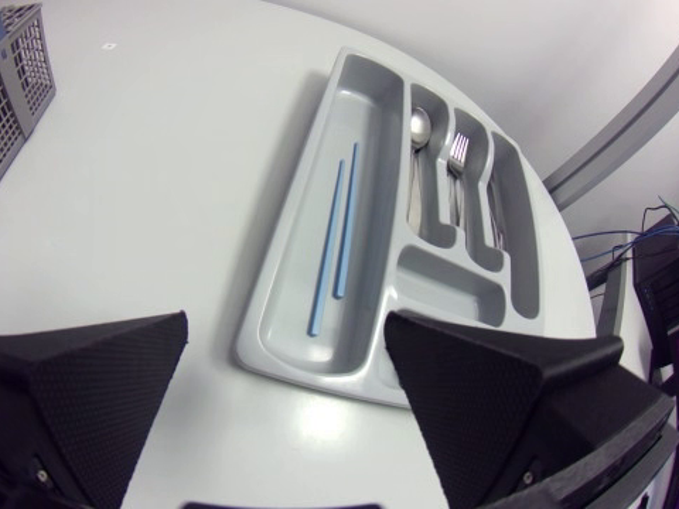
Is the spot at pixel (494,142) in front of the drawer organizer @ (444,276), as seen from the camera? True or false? false
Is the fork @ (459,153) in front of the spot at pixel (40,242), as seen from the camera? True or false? false
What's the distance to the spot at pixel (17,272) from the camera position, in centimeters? Around 15cm.
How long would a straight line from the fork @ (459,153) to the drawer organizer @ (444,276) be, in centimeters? That's roughly 20cm.
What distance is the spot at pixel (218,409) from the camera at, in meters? Depth: 0.19m.
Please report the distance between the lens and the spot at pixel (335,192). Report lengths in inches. Roughly 12in from the viewpoint.
